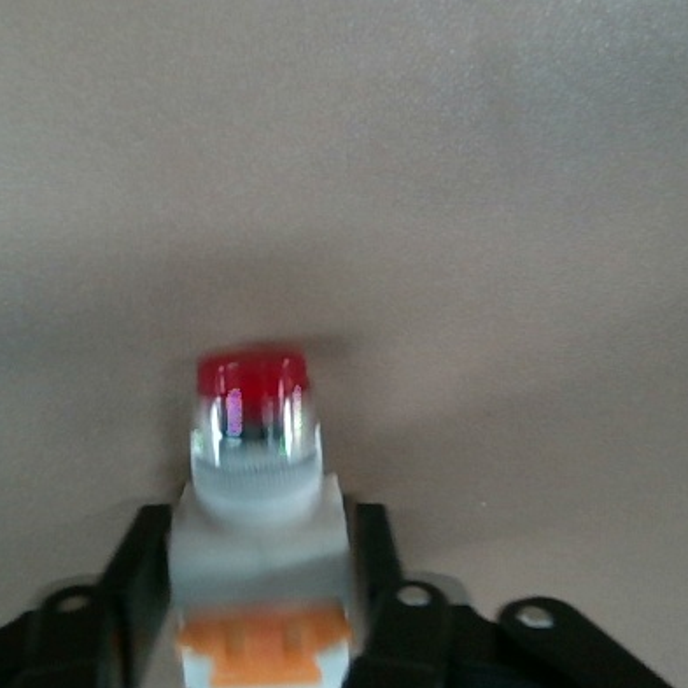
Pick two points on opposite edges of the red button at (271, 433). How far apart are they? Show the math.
True size ≈ 2.7 cm
Endpoints: (191, 433), (319, 433)
Apparent size = 319 - 191 = 128 px
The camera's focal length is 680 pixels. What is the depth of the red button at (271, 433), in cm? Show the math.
Distance from the camera = focal length * true size / apparent size = 680 * 2.7 / 128 = 14.3 cm
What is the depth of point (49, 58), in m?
0.142
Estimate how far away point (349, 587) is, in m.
0.144
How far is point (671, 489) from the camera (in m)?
0.165
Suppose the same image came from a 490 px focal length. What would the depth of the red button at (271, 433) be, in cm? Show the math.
Distance from the camera = focal length * true size / apparent size = 490 * 2.7 / 128 = 10.3 cm
